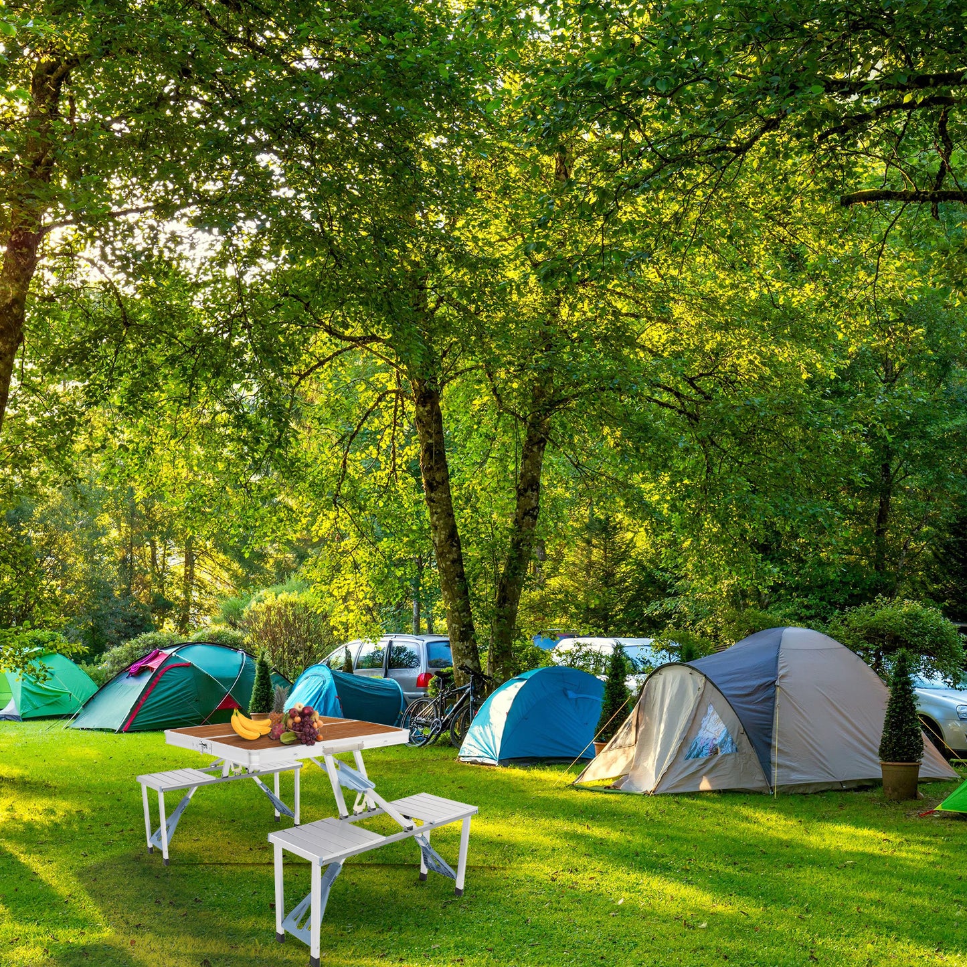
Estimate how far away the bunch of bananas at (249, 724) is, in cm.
598.8
